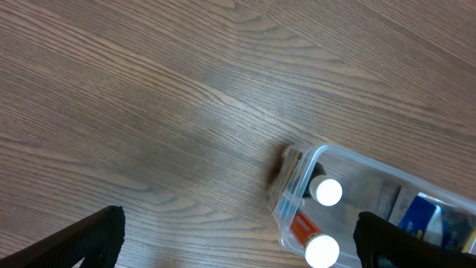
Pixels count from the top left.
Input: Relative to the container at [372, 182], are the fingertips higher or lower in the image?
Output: Lower
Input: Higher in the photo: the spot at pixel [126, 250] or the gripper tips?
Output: The gripper tips
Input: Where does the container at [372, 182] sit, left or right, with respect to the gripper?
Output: Right
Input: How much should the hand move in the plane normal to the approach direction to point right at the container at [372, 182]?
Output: Right by 0.220m / down by 0.171m
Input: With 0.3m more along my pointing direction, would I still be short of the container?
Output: No
